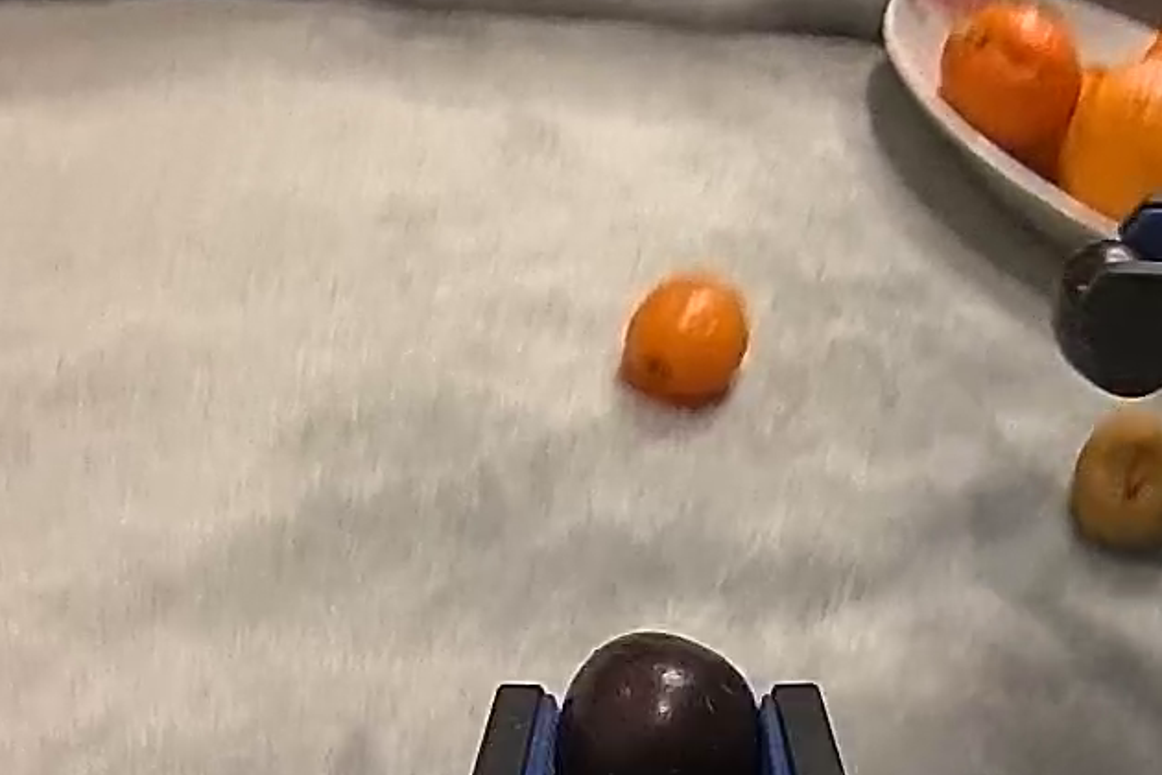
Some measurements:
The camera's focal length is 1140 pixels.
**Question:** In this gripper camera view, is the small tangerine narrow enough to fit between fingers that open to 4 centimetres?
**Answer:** yep

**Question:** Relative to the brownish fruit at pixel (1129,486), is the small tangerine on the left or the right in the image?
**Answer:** left

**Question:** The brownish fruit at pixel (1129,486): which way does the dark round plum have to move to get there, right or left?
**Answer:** right

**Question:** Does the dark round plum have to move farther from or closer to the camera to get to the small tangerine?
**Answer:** farther

